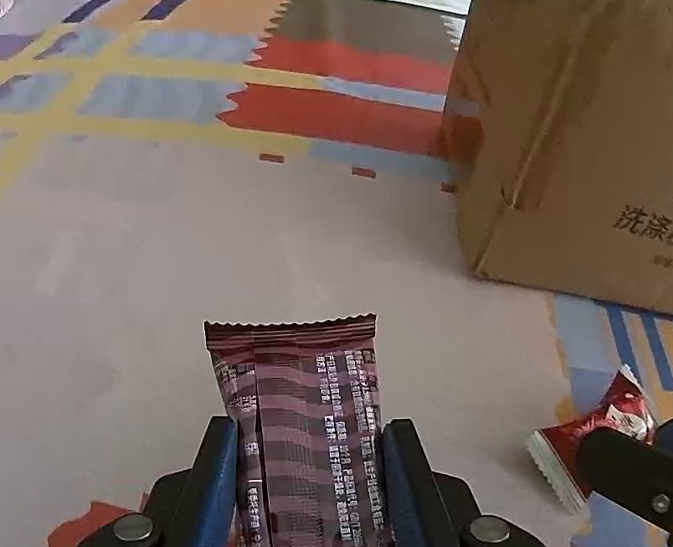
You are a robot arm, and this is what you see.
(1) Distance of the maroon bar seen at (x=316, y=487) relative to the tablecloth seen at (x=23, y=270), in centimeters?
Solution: ~17.1 centimeters
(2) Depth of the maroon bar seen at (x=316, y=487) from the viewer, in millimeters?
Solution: 108 millimeters from the camera.
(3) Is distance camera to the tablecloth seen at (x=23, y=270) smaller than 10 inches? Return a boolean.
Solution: true
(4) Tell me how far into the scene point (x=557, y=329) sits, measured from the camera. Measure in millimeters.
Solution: Looks like 220 millimeters.
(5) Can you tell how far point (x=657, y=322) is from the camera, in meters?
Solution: About 0.234 meters.
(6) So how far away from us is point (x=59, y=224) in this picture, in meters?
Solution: Close to 0.221 meters.
